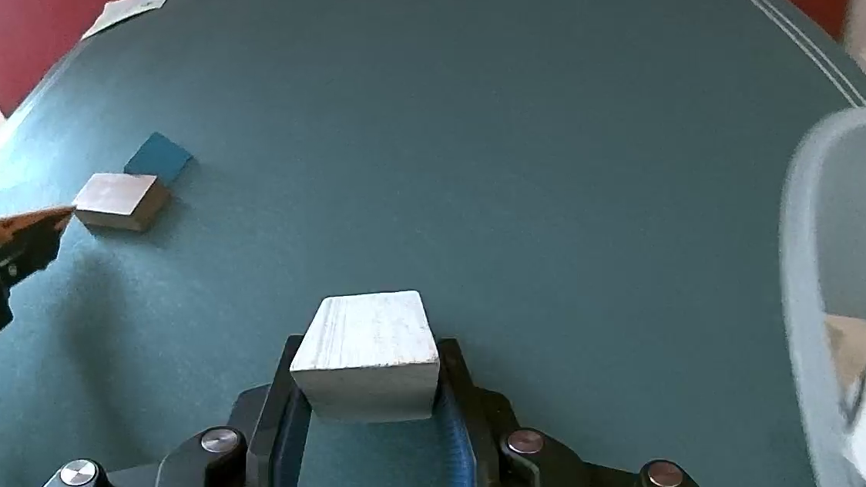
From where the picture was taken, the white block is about 9.6 centimetres away.
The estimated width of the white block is 3.1 centimetres.
